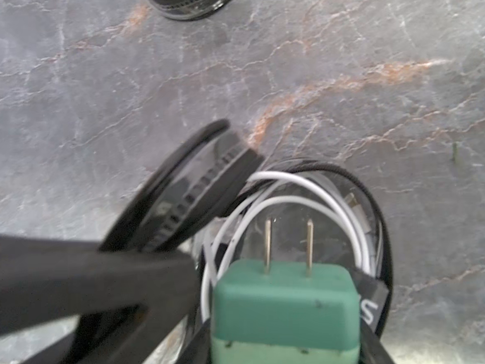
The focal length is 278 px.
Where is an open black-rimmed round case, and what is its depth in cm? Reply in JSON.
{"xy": [376, 237], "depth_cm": 13.5}
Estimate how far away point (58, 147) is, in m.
0.190
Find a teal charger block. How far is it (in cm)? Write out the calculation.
Position in the image: (286, 323)
Edge pixels: (210, 345), (360, 347)
Size in the image = √((360 - 210)² + (347 - 345)²) = 150 px
Actual size ≈ 3.9 cm
Depth = focal length · actual size / size in the image = 278 · 3.9 / 150 = 7.2 cm
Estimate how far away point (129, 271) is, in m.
0.064
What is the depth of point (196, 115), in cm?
16.6
